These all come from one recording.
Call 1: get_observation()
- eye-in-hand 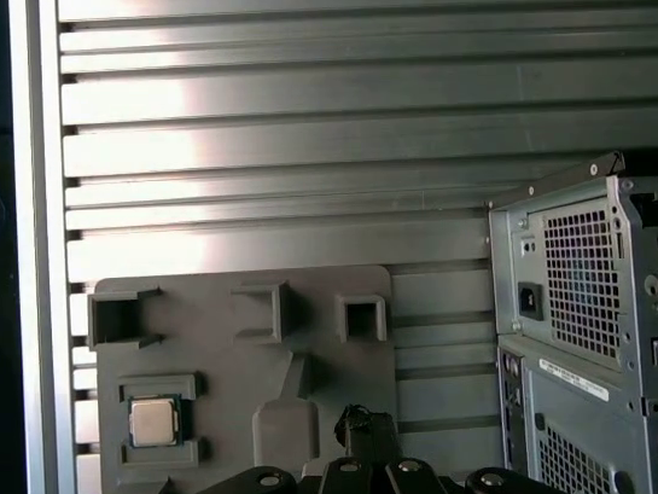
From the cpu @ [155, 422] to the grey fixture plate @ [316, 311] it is 0.138 meters.
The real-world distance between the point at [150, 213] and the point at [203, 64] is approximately 0.121 meters.
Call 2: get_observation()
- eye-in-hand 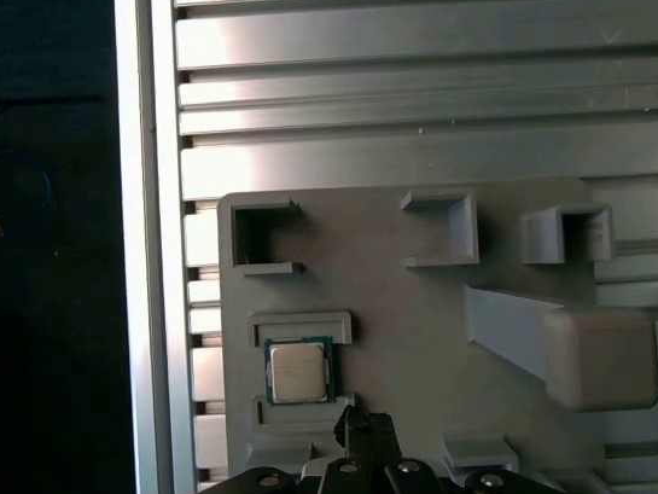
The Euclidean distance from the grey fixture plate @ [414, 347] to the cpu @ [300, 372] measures 0.068 meters.
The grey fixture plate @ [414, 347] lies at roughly 0.276 meters from the camera.
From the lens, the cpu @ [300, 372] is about 0.264 meters away.
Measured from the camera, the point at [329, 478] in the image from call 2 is 0.103 meters away.
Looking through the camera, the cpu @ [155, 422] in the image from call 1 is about 0.340 meters away.
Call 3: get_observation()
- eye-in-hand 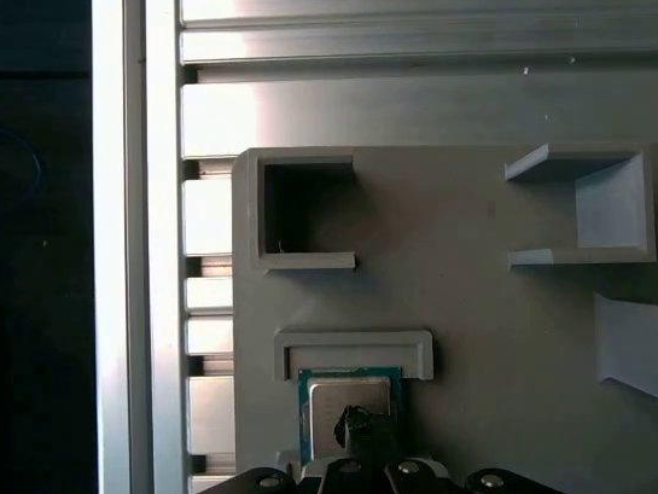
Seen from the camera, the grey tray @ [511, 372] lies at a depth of 0.184 meters.
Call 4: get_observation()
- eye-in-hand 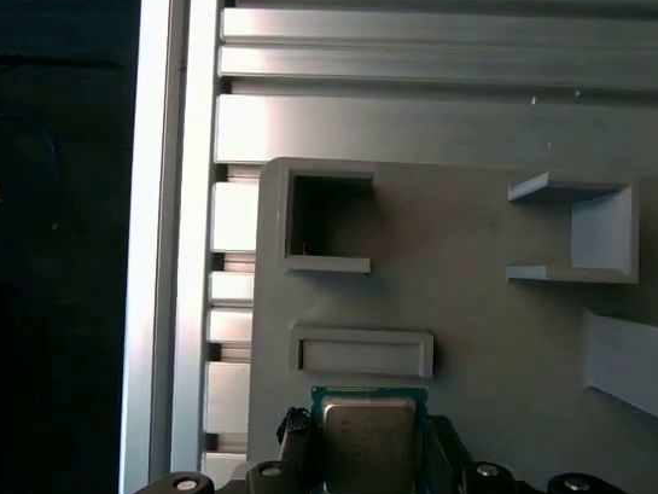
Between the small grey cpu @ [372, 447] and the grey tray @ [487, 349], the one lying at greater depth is the grey tray.
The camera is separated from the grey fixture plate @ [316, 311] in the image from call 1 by 0.356 meters.
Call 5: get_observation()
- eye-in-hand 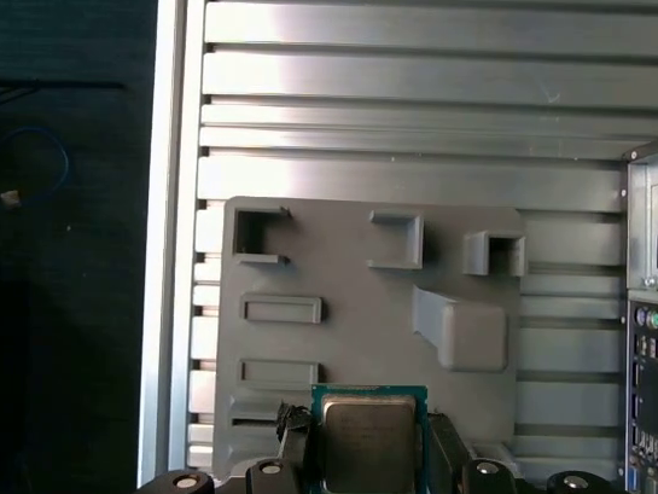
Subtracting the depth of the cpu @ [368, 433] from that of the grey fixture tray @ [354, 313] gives 0.199 meters.
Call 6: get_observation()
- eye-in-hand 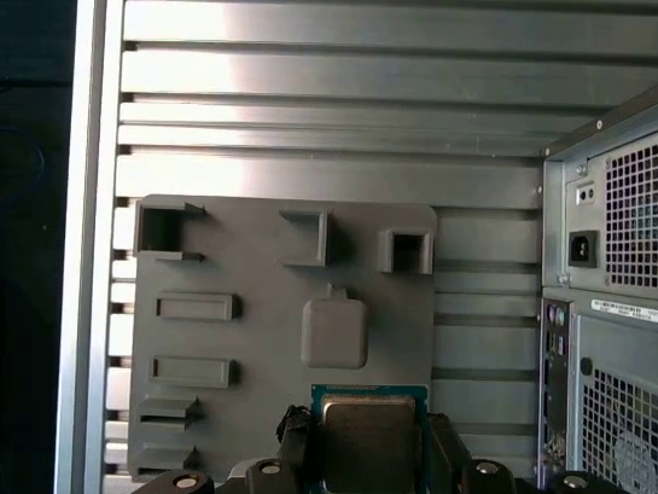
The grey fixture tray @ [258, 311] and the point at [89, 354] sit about 0.135 meters from each other.
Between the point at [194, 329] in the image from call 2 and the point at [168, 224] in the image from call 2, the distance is 0.065 meters.
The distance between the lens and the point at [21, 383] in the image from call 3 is 1.065 meters.
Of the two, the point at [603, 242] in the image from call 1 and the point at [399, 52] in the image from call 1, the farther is the point at [399, 52] in the image from call 1.
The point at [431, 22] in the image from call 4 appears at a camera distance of 0.214 meters.
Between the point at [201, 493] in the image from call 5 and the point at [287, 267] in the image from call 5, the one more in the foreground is the point at [201, 493] in the image from call 5.
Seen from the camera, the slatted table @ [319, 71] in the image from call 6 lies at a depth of 0.360 meters.
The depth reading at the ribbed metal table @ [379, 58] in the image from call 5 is 0.360 meters.
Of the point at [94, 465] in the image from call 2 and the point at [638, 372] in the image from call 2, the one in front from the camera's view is the point at [638, 372] in the image from call 2.
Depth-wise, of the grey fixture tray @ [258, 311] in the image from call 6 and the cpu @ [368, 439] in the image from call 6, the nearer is the cpu.
